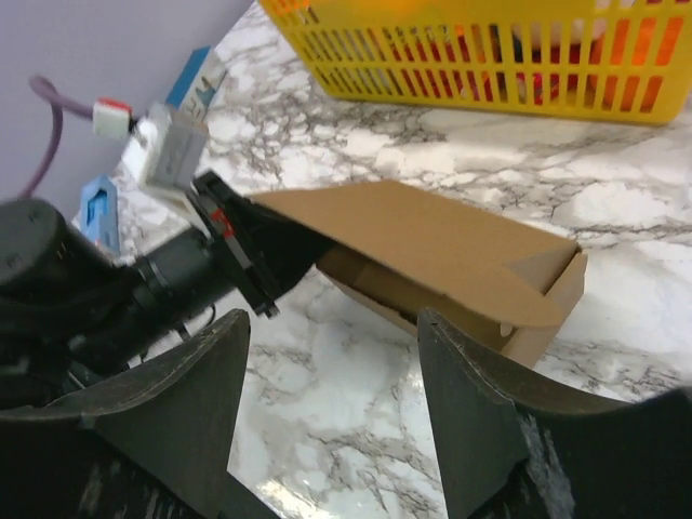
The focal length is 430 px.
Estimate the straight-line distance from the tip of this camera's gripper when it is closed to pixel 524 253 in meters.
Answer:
0.154

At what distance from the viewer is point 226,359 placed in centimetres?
11.9

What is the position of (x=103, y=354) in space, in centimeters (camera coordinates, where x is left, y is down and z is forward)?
(15.3, 5.8, 26.2)

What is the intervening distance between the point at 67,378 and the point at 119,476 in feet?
0.825

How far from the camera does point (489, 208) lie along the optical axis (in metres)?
0.383

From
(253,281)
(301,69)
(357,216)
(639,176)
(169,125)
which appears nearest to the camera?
(169,125)

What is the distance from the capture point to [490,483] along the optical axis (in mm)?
72

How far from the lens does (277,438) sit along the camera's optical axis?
0.354m

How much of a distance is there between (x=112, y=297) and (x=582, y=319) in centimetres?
31.4

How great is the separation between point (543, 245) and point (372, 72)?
0.963 ft

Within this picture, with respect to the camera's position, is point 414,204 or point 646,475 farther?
point 414,204

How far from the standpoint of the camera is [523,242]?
0.882ft

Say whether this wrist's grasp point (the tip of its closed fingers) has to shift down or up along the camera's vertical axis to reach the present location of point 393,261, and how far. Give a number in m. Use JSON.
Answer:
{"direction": "up", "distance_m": 0.020}

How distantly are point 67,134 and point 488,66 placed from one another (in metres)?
0.646

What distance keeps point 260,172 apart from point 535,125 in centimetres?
32.5

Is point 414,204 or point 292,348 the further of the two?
point 292,348

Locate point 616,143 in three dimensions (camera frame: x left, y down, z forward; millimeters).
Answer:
(-233, -103, 365)

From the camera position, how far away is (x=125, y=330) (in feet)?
0.868

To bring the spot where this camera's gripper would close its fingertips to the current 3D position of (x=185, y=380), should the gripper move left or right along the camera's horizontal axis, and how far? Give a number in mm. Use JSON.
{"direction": "left", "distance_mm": 29}

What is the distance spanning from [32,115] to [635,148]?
77.9 centimetres

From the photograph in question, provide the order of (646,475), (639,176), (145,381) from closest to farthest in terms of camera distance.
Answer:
(646,475), (145,381), (639,176)

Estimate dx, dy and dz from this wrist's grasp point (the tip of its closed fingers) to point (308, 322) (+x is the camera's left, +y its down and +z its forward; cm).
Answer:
(3.2, 3.8, 25.0)

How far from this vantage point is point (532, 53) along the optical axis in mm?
351

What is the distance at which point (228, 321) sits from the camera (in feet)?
0.425

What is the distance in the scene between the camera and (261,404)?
376 mm

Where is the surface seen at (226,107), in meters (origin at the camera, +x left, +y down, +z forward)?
(0.191, -0.241, 0.661)

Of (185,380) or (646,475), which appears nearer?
(646,475)
